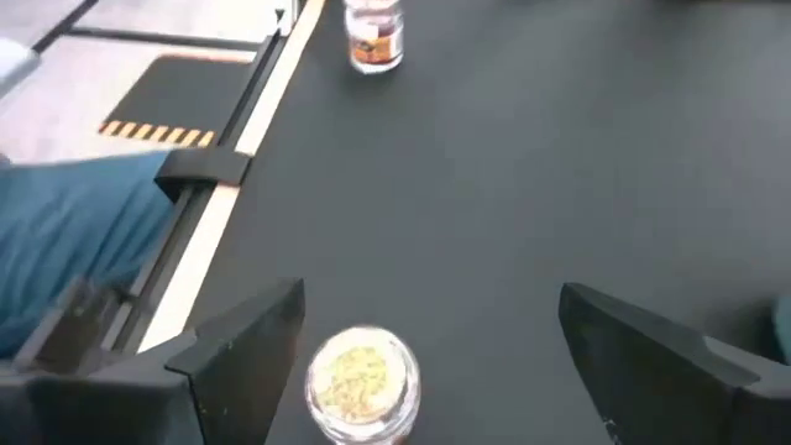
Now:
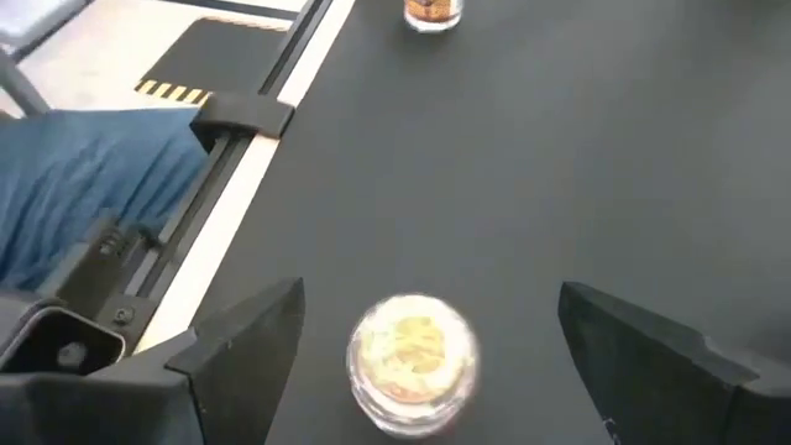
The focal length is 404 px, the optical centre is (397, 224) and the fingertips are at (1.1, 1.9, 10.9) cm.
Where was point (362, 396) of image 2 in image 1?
[321, 422]
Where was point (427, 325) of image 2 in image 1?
[371, 354]
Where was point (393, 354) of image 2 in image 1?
[342, 382]
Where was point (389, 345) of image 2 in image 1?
[338, 375]
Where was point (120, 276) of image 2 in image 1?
[95, 330]
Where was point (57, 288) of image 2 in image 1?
[34, 355]
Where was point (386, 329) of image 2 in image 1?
[334, 361]
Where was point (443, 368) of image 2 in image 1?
[385, 391]
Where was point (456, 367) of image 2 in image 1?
[398, 388]
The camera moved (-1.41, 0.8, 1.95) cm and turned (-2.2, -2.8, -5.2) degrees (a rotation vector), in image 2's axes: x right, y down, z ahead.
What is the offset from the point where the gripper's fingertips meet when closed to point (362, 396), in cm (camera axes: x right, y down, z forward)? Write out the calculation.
Same point in image 1: (321, 422)
Lens distortion: small
Corrected for the turn = (321, 422) rotated by (2.2, 2.8, 5.2) degrees = (326, 395)
Disparity in x = 326 - 362 = -36 px
Pixels from centre = 326 - 397 = -71 px
Depth = (focal length · move right - pixels from centre · move ahead) / disparity = (404 · (-1.41) - (-71) · 1.95) / (-36) = (-569.64 - (-138.45)) / (-36) = -431.19 / (-36) = 12.0 cm
Right of the camera = (x - centre x) · depth / focal length = (362 - 397) · 12.0 / 404 = -1.0 cm
Down from the camera = (y - centre y) · depth / focal length = (396 - 224) · 12.0 / 404 = 5.1 cm
From the fingertips = (right, down, depth) - fingertips = (-1.0, 5.1, 12.0) - (1.1, 1.9, 10.9) = (-2.1, 3.2, 1.1) cm
Would closing now pinch that exact spot? no
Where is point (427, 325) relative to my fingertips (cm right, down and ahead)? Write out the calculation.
Same point in image 1: (371, 354)
Lens distortion: small
Corrected for the turn = (371, 354) rotated by (2.2, 2.8, 5.2) degrees = (380, 335)
Disparity in x = 380 - 427 = -47 px
Pixels from centre = 380 - 397 = -17 px
Depth = (focal length · move right - pixels from centre · move ahead) / disparity = (404 · (-1.41) - (-17) · 1.95) / (-47) = (-569.64 - (-33.15)) / (-47) = -536.49 / (-47) = 11.4 cm
Right of the camera = (x - centre x) · depth / focal length = (427 - 397) · 11.4 / 404 = 0.8 cm
Down from the camera = (y - centre y) · depth / focal length = (325 - 224) · 11.4 / 404 = 2.9 cm
From the fingertips = (right, down, depth) - fingertips = (0.8, 2.9, 11.4) - (1.1, 1.9, 10.9) = (-0.3, 1.0, 0.5) cm
Would closing now pinch that exact spot? maybe
